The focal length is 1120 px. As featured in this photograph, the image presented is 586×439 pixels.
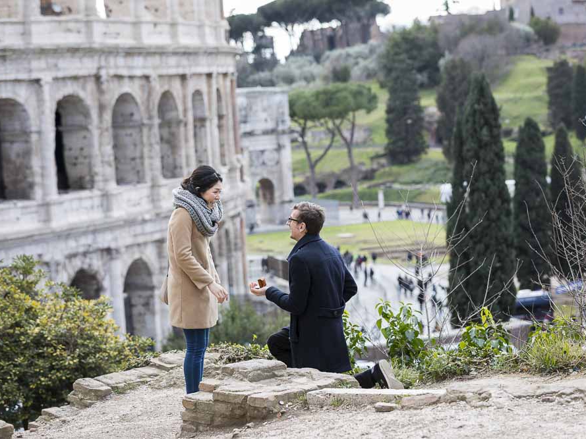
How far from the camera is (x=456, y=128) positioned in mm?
30374

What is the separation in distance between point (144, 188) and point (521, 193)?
13.6 metres

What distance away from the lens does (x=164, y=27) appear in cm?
2756

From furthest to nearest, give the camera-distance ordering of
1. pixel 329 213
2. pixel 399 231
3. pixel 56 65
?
pixel 329 213 → pixel 399 231 → pixel 56 65

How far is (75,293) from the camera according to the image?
15.8 meters

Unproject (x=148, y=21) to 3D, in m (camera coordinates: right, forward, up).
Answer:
(-3.44, 26.64, 4.73)

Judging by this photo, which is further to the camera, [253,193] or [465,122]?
[253,193]

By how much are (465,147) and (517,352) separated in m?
20.8

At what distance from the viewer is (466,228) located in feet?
96.8

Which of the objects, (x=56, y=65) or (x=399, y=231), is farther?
(x=399, y=231)

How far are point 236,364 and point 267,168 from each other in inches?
1955

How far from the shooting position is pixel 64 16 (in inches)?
965

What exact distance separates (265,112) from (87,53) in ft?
109

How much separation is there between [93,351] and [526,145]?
2410cm

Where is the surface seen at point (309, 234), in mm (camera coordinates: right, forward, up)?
(126, 8531, -116)

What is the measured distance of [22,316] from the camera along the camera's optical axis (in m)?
13.7

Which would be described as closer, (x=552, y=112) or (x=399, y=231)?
(x=399, y=231)

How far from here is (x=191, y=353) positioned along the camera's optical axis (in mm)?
9194

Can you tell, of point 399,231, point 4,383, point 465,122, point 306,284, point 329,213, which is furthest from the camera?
point 329,213

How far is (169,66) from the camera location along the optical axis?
27.6m

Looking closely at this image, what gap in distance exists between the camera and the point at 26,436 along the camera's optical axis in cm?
1020

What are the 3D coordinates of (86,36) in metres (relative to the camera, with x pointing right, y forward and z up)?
(-4.54, 24.60, 4.03)

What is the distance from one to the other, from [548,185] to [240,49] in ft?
35.7
